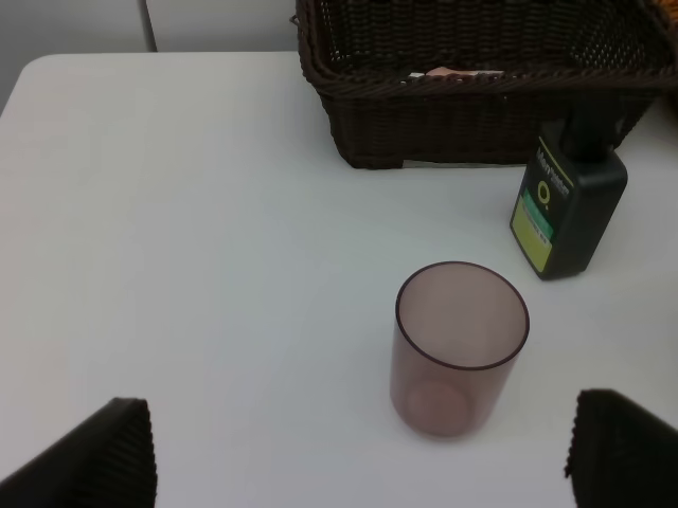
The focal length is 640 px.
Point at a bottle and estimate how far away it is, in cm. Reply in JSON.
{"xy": [575, 179], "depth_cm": 39.1}
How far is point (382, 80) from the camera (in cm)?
44.8
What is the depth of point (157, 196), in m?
0.509
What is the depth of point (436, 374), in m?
0.320
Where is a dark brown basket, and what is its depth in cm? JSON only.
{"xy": [558, 50], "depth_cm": 62.2}
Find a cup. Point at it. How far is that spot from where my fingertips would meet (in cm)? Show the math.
Where the fingertips would meet: at (362, 414), depth ≈ 12.4 cm
Cup: at (462, 318), depth ≈ 37.9 cm
Ahead = object depth - fingertip depth = 37.9 - 12.4 = 25.5 cm
Right of the fingertips ≈ 6.6 cm
Down from the fingertips ≈ 0.5 cm
Distance = √(ahead² + right² + down²) = √(25.5² + 6.6² + 0.5²) = 26.3 cm
